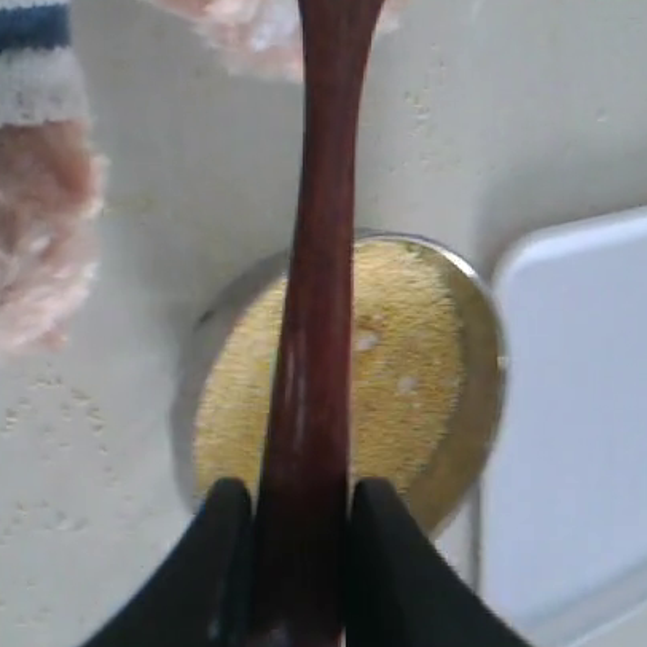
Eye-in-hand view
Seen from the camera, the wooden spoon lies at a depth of 10 cm.
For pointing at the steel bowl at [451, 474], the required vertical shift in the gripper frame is down.
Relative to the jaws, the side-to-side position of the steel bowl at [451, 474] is 6 cm right.
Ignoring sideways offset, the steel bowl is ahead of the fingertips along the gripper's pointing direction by 19 cm.
